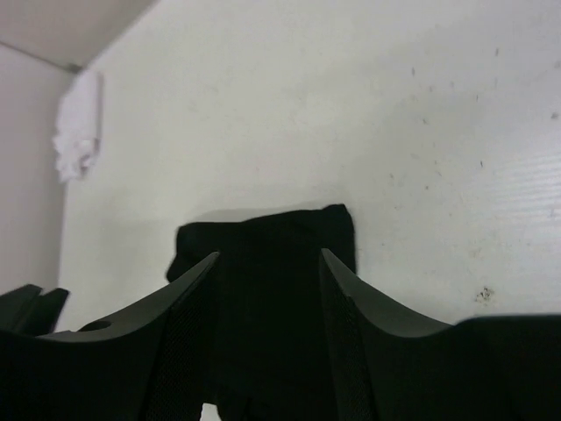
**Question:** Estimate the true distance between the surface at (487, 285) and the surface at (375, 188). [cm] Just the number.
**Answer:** 9.8

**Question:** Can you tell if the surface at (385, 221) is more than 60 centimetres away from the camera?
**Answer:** Nope

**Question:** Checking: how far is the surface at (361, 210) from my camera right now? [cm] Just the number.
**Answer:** 26.4

